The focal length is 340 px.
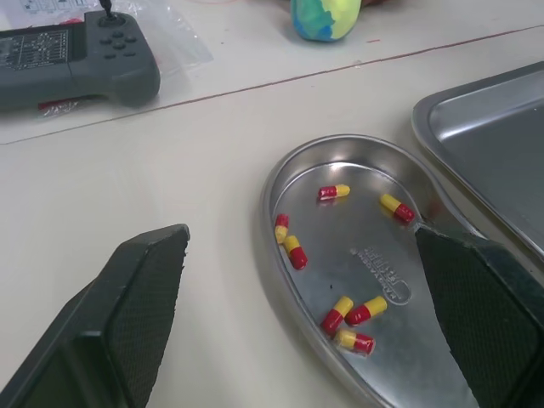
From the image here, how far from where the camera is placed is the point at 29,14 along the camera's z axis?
27.5 cm

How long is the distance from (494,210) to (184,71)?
10.26 inches

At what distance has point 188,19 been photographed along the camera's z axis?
35.5 cm

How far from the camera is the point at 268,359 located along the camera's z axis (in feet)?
0.494

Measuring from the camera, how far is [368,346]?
0.155 m

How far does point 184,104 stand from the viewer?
26.5 centimetres

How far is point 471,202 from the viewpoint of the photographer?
0.203m

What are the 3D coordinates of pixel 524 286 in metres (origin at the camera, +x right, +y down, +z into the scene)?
(0.047, 0.015, 0.063)

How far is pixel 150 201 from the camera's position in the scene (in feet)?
0.666

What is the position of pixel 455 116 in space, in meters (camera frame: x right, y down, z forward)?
(0.142, -0.072, 0.259)

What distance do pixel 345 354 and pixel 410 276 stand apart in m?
0.059

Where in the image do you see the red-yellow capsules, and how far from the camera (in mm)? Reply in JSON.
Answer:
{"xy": [345, 309], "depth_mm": 165}

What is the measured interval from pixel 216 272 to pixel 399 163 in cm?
13.7

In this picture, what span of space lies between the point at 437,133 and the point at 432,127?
0.043 ft

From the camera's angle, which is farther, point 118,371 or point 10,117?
point 10,117

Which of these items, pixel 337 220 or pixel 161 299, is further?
pixel 337 220

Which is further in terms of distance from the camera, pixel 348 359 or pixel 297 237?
pixel 297 237

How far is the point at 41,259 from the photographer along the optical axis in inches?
6.95
